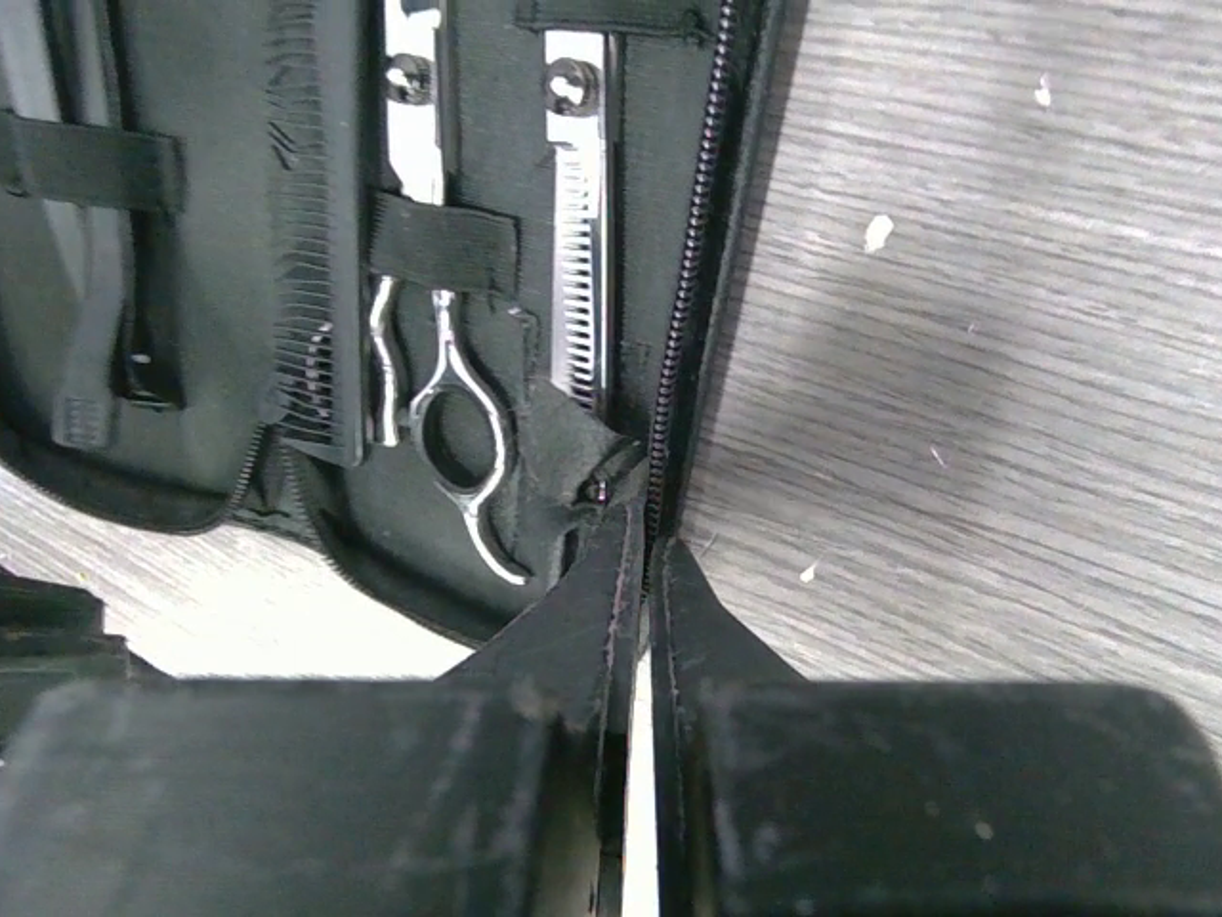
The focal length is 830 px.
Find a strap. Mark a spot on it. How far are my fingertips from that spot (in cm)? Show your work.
Where the fingertips would meet: at (648, 555), depth ≈ 14.9 cm
Strap: at (96, 167), depth ≈ 17.5 cm
Forward = object depth − fingertip depth = 17.5 − 14.9 = 2.6 cm
Right of the fingertips ≈ -11.9 cm
Down from the fingertips ≈ -8.0 cm
Straight-line distance = √(forward² + right² + down²) = √(2.6² + (-11.9)² + (-8.0)²) = 14.6 cm
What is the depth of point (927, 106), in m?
0.123
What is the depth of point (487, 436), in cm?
17.1
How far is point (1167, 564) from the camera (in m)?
0.126
